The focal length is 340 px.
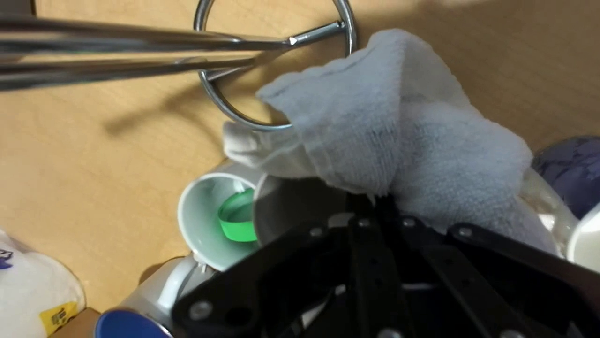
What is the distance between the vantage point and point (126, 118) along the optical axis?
0.332 metres

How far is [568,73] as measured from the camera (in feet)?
0.744

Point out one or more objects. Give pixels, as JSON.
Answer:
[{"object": "white mug", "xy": [295, 206]}, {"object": "grey-white towel", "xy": [399, 122]}]

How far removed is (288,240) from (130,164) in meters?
0.290

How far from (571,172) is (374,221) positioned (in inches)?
5.76

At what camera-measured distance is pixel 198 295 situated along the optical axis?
0.090 metres

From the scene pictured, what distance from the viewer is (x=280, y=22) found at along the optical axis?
26.4cm

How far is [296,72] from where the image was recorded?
27.1 cm

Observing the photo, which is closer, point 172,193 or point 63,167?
point 172,193

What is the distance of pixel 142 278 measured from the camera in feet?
1.297

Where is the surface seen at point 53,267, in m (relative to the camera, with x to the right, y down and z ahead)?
(-0.302, 0.119, 0.418)

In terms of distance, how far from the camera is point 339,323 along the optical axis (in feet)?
0.273

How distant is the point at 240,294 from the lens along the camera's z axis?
9.0 centimetres

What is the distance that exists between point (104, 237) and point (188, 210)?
0.689ft

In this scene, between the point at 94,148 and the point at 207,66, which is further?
the point at 94,148

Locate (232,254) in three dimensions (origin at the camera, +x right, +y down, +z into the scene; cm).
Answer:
(-5.3, 6.3, 26.0)

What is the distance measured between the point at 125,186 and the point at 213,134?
124 mm

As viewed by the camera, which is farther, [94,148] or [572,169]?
[94,148]
